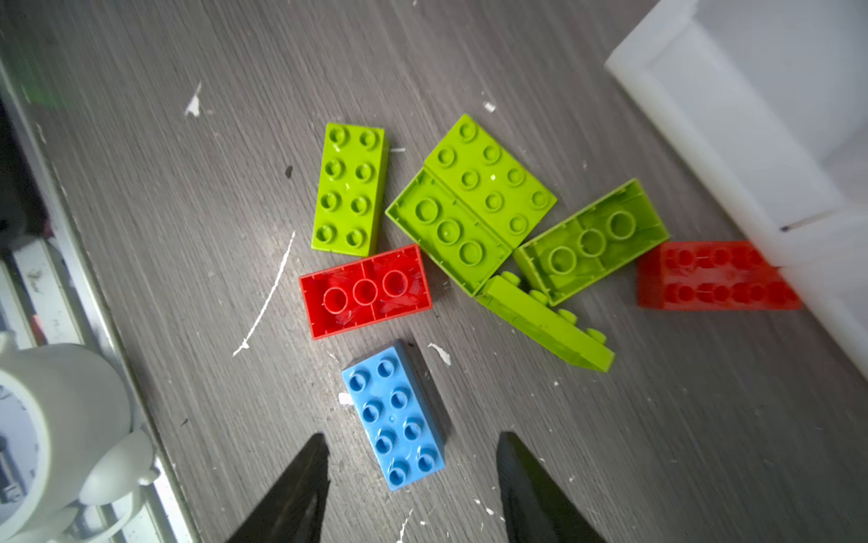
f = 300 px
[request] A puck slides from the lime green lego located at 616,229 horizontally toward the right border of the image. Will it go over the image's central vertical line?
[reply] No.
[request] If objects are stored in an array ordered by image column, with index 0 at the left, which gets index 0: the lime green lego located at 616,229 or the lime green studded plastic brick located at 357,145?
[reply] The lime green studded plastic brick.
